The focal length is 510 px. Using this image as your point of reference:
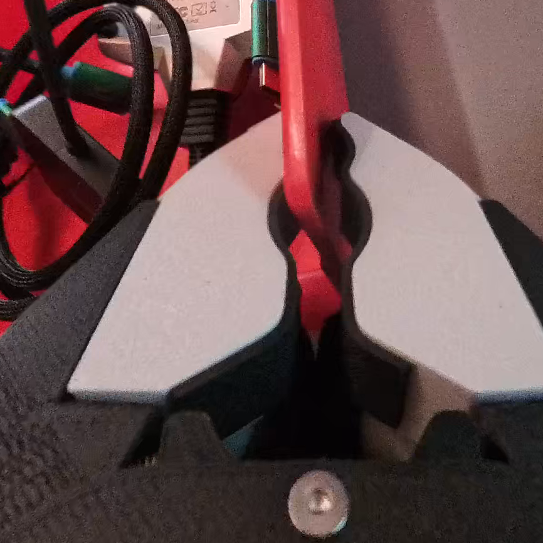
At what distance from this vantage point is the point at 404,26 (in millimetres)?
197

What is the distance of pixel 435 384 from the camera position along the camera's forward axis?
6.8 cm

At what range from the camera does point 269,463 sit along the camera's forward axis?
0.059 metres

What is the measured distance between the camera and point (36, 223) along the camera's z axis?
0.842 ft

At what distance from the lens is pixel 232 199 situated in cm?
9.5

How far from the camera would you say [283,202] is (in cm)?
9.7

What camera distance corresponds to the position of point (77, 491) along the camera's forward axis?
0.059m
